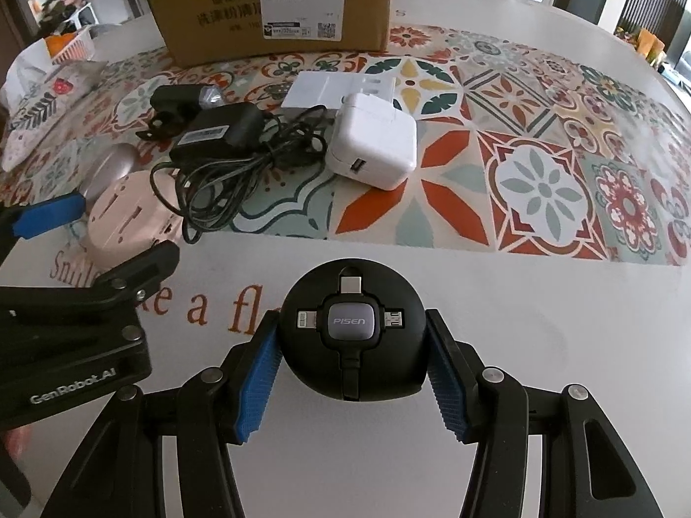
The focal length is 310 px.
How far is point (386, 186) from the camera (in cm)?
16.7
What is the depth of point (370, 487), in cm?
10.5
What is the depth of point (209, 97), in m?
0.195
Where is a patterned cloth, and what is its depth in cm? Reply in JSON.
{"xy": [543, 156], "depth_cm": 18.8}
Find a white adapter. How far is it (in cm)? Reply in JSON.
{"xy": [372, 147], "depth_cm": 14.6}
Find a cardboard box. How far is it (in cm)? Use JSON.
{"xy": [205, 4], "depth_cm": 19.6}
